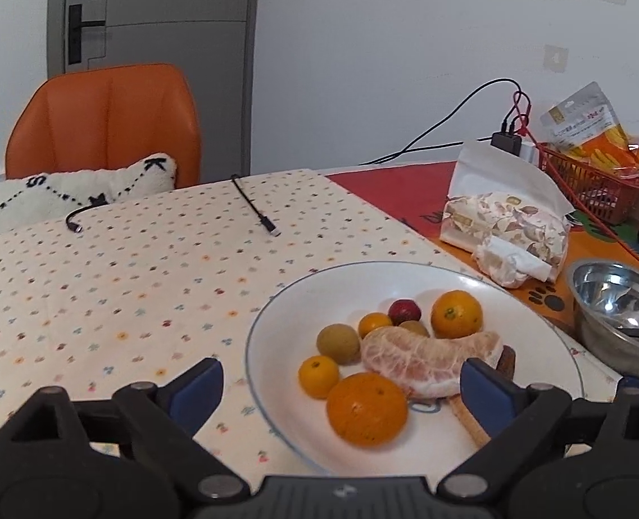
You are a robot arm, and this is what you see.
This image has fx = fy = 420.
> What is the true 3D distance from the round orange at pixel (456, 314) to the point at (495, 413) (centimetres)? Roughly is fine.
~17 centimetres
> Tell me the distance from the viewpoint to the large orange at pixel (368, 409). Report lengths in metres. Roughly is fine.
~0.20 metres
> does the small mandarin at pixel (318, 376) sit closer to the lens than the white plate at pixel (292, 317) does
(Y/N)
Y
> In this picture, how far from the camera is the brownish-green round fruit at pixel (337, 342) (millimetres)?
~263 millimetres
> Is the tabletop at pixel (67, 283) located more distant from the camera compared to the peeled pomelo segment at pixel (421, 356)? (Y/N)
Y
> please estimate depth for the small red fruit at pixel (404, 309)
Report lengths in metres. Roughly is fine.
~0.30 metres
